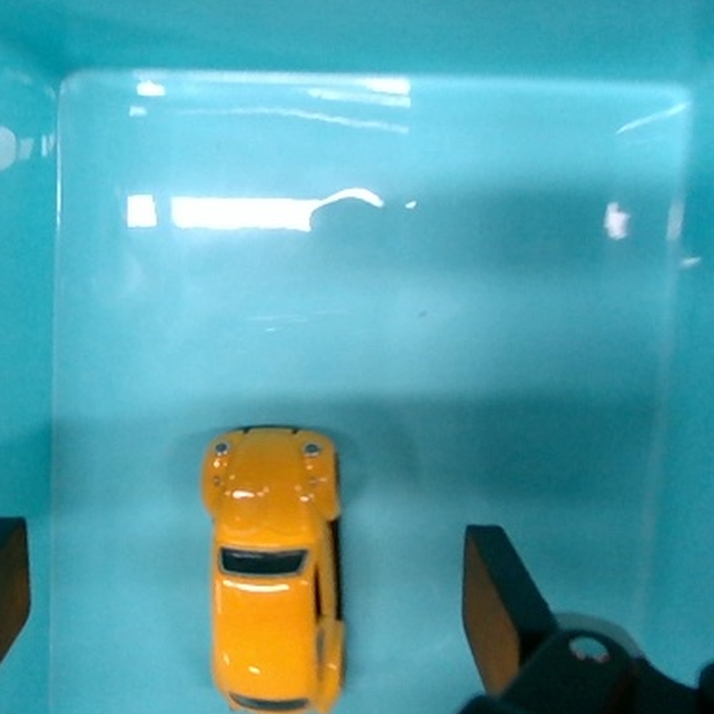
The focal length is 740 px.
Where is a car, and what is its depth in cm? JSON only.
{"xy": [273, 594], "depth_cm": 23.4}
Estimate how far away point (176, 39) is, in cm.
22.7
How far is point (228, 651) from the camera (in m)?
0.239
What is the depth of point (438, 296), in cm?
25.6
